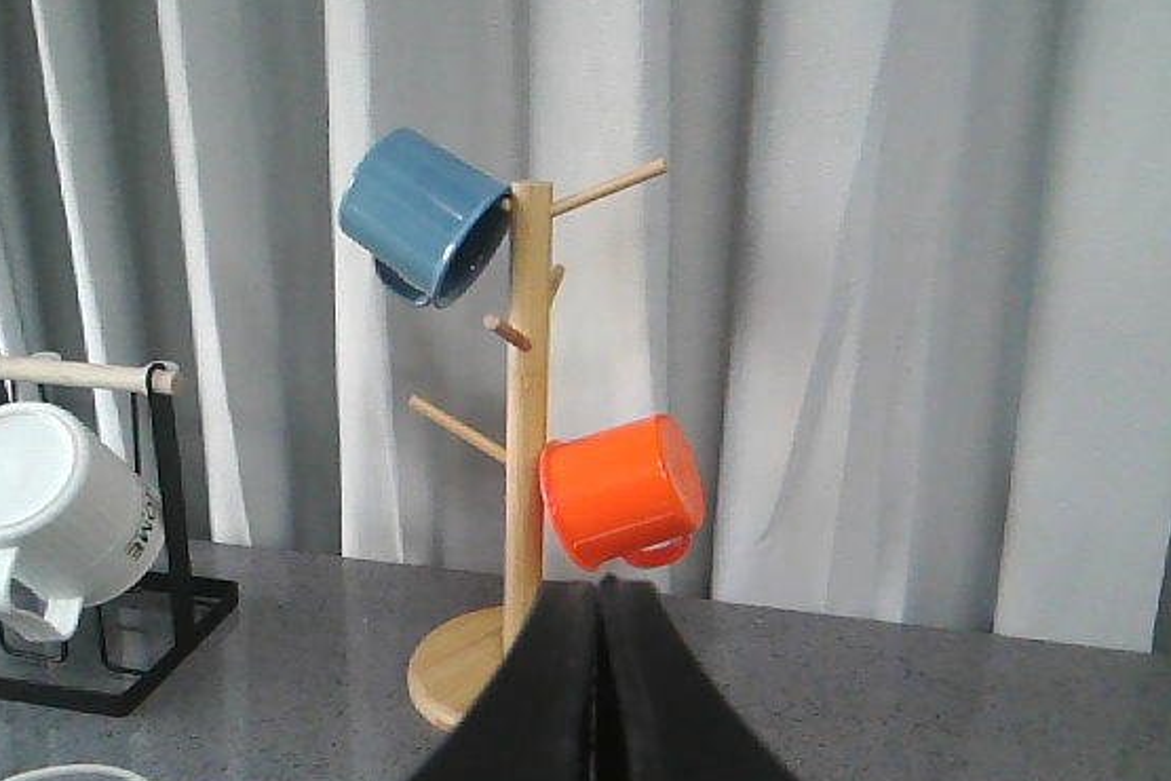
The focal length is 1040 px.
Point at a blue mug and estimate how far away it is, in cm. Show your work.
Position in the image: (423, 214)
Endpoints: (351, 179), (488, 262)
Size in pixels = sqrt((488 - 351)**2 + (262 - 179)**2) = 160 px
Actual size ~ 8.3 cm
Distance = focal length * actual size / size in pixels = 1040 * 8.3 / 160 = 54.0 cm
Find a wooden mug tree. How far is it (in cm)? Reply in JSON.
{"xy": [526, 431], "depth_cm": 56.5}
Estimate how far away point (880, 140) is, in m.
0.59
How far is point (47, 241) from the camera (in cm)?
74.2
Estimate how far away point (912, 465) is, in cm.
65.9
